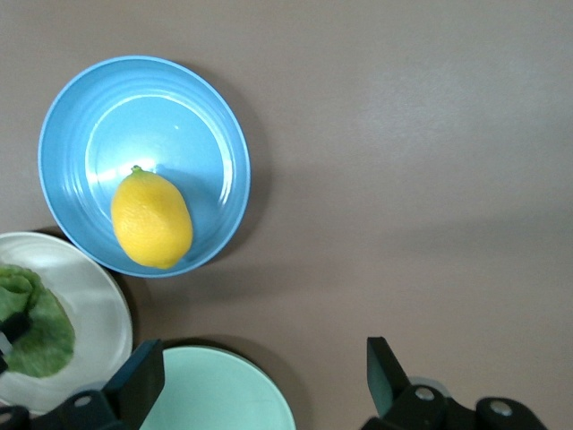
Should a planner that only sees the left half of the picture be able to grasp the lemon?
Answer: yes
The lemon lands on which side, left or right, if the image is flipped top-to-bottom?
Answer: left
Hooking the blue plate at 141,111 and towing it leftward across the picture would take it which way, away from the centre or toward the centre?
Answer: away from the centre
